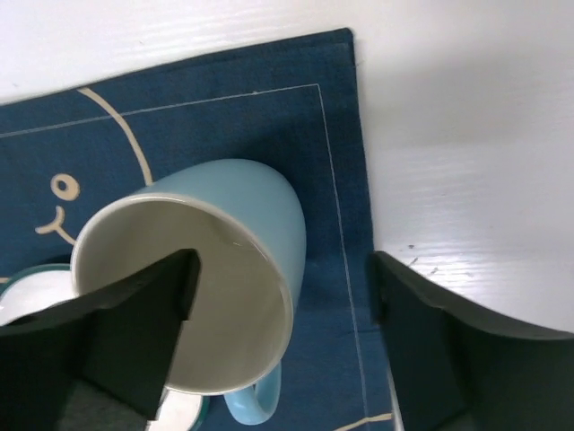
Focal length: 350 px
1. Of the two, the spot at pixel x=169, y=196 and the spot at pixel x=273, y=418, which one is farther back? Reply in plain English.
The spot at pixel x=273, y=418 is deeper.
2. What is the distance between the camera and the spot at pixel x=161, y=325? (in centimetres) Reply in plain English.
I'd estimate 11.7 cm.
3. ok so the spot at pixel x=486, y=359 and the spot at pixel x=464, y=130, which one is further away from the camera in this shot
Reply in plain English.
Looks like the spot at pixel x=464, y=130.
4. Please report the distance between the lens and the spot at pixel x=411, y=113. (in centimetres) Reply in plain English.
I'd estimate 18.4 cm.
